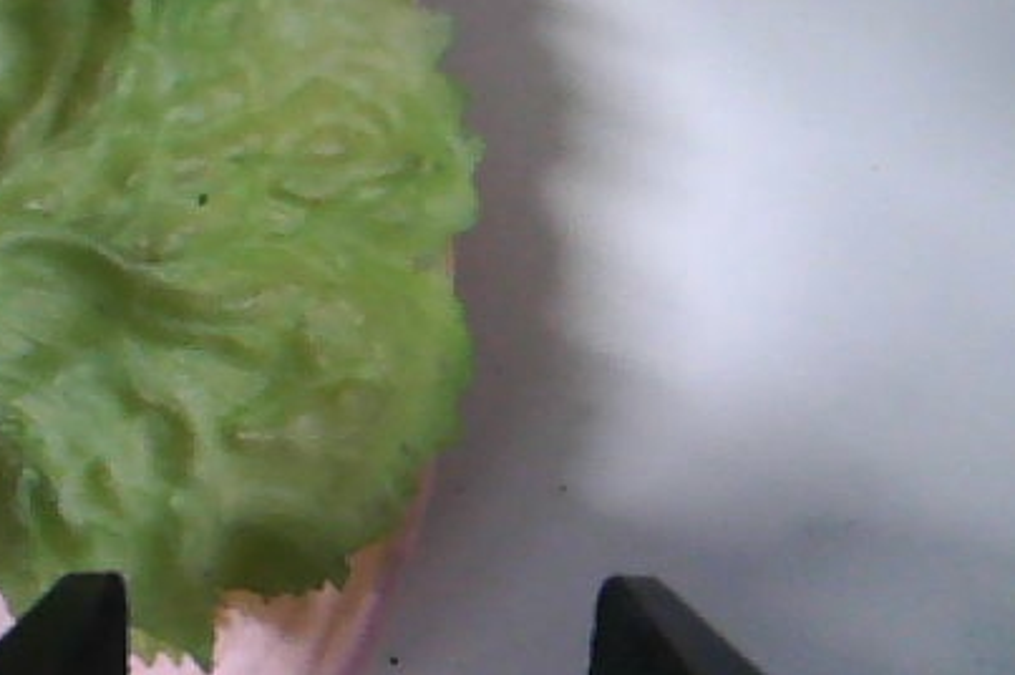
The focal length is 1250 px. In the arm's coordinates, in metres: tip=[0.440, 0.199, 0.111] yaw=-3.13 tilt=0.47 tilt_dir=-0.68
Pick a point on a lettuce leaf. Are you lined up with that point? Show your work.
Lettuce leaf: at (66, 187)
Spot straight below the gripper: (495, 558)
Offset right in the picture ≈ -0.045 m
Offset up in the picture ≈ 0.048 m
Picture right, in the arm's axes = (cos(yaw), sin(yaw)) = (cos(-3.13), sin(-3.13)) = (-1.000, -0.012)
Picture up, in the arm's axes = (-sin(yaw), cos(yaw)) = (0.012, -1.000)
Move = offset right × picture right + offset up × picture up = -0.045 × (-1.000, -0.012) + 0.048 × (0.012, -1.000) = (0.046, -0.047) m
Target = tip + move = (0.440, 0.199) + (0.046, -0.047) = (0.486, 0.152) m
Distance to move = √(0.046² + (-0.047)²) = 0.066 m
Lined up (within 0.02 m)? 0.066 ≥ 0.02, so no
